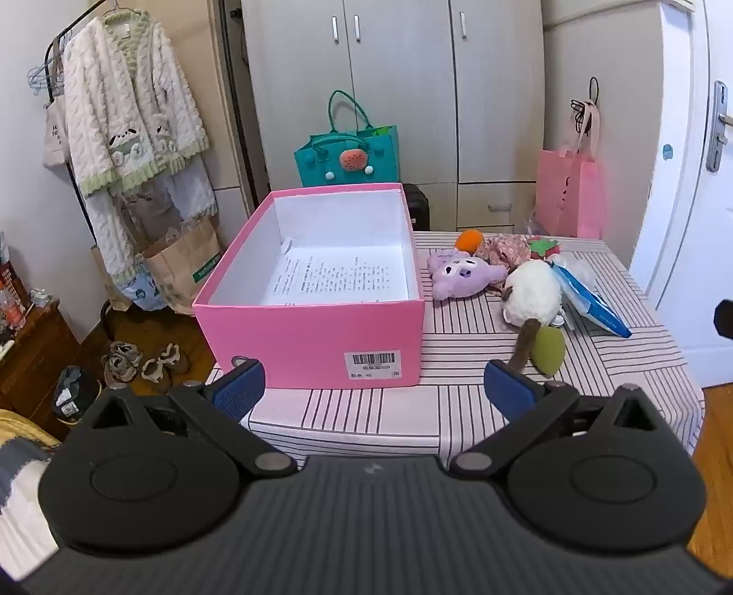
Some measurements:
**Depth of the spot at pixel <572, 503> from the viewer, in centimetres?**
4.2 centimetres

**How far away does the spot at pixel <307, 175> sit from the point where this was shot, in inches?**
39.6 inches

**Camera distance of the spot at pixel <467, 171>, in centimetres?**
118.7 centimetres

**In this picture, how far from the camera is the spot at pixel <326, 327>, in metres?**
0.280 metres

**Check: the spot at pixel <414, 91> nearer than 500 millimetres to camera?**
no

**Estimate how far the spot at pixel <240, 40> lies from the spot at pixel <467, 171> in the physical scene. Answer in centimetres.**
102.6 centimetres

